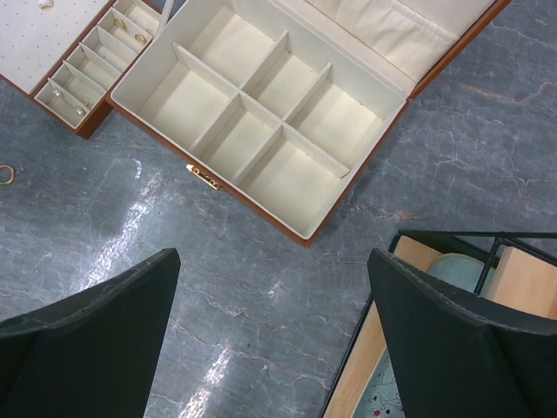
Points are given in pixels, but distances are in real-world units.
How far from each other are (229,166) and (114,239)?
0.142 m

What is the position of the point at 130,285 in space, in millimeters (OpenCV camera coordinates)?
(-45, 23, 103)

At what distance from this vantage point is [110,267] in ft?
1.160

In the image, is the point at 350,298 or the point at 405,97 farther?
the point at 350,298

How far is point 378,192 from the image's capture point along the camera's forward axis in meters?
0.376

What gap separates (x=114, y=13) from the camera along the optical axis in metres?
0.351

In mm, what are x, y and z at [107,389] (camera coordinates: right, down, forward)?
(-44, 47, 88)

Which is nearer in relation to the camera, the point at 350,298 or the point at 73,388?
the point at 73,388

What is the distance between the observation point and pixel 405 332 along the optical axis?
0.360 feet

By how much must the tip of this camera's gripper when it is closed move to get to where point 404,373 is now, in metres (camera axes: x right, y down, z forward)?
(0.044, 0.033, -0.038)

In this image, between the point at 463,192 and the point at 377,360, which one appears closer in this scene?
the point at 377,360

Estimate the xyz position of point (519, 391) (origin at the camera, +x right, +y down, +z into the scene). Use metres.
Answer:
(0.044, 0.033, 0.061)

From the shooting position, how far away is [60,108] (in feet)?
1.129

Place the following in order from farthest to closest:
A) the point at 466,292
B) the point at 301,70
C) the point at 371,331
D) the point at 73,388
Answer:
the point at 301,70 → the point at 371,331 → the point at 466,292 → the point at 73,388

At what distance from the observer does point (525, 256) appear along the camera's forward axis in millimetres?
207

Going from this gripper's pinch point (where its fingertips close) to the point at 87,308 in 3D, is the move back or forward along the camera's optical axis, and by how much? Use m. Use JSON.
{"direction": "back", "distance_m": 0.065}

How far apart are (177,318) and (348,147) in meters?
0.256

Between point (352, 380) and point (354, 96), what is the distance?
0.980 ft

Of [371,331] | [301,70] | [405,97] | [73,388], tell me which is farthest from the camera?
[301,70]

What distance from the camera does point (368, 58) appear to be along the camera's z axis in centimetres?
32.2

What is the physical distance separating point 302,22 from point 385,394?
372 millimetres

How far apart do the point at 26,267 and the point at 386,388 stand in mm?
387

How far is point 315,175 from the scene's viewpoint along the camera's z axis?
0.367 m

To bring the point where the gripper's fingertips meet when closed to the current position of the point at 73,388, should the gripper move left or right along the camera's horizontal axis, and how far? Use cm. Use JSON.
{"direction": "left", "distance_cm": 4.3}

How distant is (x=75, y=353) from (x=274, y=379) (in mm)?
320

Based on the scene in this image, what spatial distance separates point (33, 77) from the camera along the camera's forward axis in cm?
33.8

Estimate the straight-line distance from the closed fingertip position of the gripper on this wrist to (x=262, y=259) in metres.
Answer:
0.217
